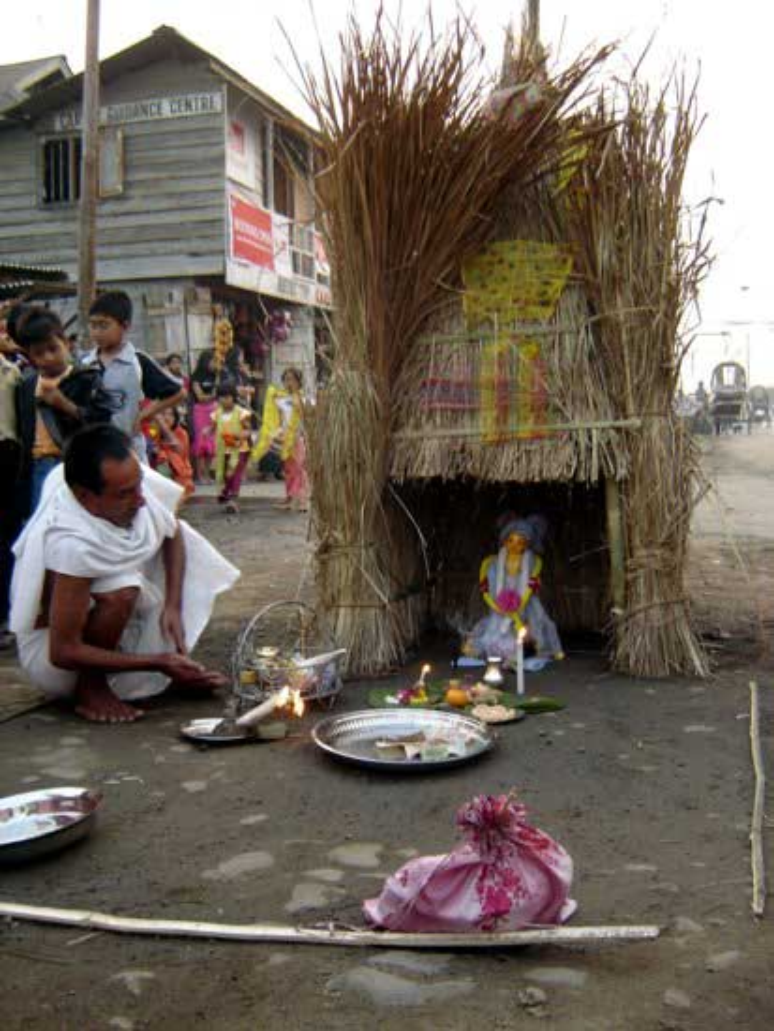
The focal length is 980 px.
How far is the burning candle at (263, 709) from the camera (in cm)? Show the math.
Endpoints: (236, 725), (290, 690)
Actual size ≈ 20.3 cm
Size in the image = √((290 - 236)² + (725 - 690)²) = 64 px
Distance from the camera = focal length · actual size / size in the image = 980 · 20.3 / 64 = 310.8 cm
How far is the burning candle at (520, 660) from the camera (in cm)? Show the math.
Endpoints: (520, 624), (519, 696)
Actual size ≈ 26.6 cm
Size in the image = √((520 - 519)² + (696 - 624)²) = 72 px
Distance from the camera = focal length · actual size / size in the image = 980 · 26.6 / 72 = 362.1 cm
